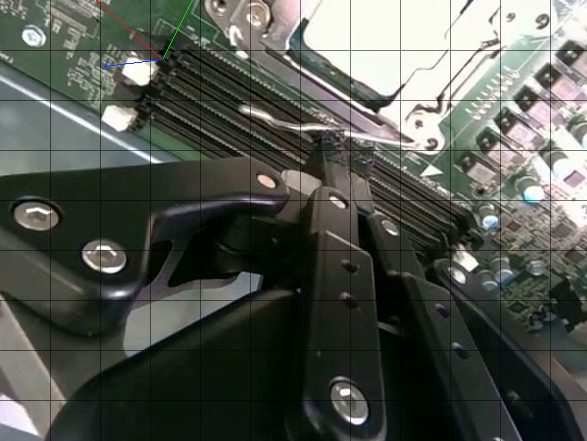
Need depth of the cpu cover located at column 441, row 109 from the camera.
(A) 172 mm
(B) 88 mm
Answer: A
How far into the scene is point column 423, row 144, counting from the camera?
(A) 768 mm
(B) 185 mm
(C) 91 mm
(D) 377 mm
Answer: B
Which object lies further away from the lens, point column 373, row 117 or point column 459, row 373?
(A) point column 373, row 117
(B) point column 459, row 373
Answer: A
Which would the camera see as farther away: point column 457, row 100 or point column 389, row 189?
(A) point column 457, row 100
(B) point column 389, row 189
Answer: B
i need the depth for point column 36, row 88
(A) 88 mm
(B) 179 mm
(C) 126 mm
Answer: B
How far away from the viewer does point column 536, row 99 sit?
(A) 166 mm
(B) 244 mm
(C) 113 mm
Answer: A
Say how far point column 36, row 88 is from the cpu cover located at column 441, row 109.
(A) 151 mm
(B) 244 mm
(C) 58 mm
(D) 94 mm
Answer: A
